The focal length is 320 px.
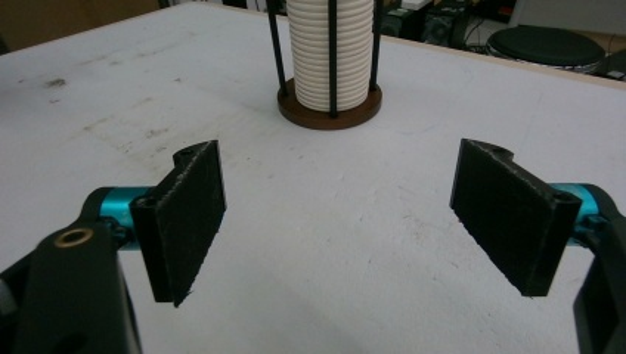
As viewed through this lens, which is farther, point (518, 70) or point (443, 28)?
point (443, 28)

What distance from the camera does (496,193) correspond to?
0.091m

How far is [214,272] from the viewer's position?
192mm

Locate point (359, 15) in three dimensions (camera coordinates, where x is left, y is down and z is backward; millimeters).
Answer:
(-38, -129, -253)

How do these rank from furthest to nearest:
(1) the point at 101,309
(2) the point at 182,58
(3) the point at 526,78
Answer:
1. (2) the point at 182,58
2. (3) the point at 526,78
3. (1) the point at 101,309

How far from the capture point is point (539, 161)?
0.253 m

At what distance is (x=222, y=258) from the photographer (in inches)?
7.83

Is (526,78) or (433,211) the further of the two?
(526,78)

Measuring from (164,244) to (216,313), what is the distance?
0.384ft

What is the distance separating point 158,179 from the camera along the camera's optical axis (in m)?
0.256

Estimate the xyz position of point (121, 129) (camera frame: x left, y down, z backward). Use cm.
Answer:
(18.7, -4.8, -31.4)

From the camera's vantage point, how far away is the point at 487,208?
95mm

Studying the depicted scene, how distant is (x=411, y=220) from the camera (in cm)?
21.5

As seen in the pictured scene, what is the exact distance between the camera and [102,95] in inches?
14.64

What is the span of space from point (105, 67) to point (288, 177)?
0.353 metres

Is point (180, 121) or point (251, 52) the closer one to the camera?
point (180, 121)

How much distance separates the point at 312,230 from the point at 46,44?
56.6 centimetres

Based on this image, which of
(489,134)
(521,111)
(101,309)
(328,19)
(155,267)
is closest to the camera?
(101,309)

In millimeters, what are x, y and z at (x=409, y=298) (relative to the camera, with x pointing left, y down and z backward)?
(-54, 67, -175)

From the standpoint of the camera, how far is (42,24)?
5.079 ft

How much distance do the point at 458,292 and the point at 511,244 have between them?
0.347 feet

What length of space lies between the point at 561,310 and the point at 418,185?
110 mm

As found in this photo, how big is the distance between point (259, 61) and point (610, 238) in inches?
16.36
